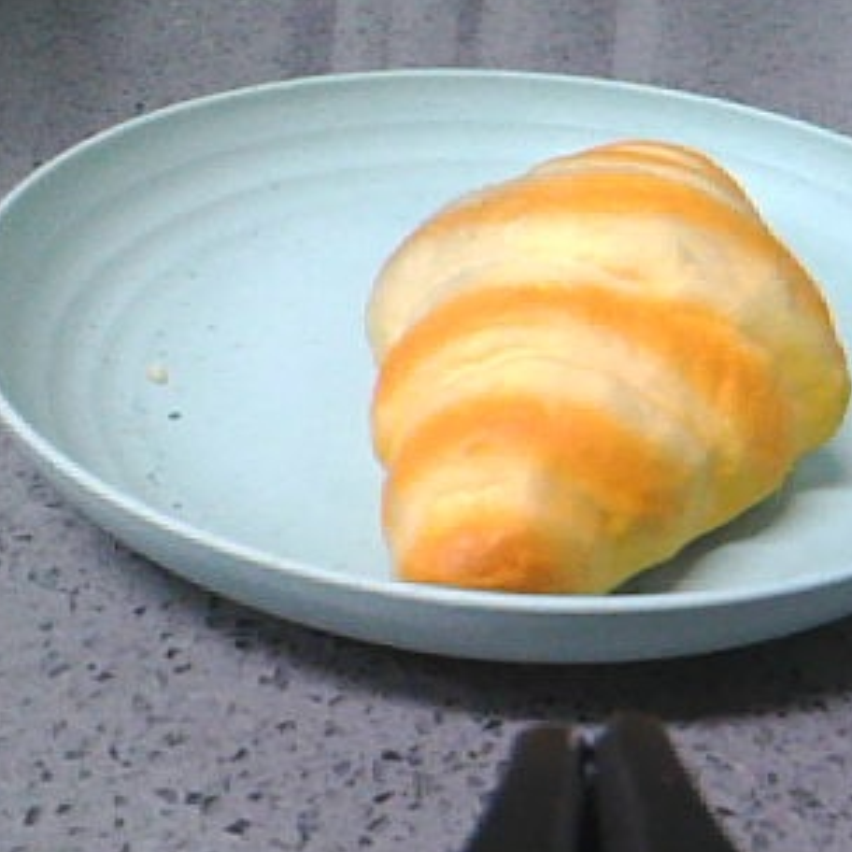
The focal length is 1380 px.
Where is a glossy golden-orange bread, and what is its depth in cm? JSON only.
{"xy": [601, 368], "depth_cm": 20.4}
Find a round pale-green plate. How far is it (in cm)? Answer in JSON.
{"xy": [144, 312], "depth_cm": 27.0}
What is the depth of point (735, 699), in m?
0.204
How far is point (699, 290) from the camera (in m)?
0.213
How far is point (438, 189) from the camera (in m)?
0.328
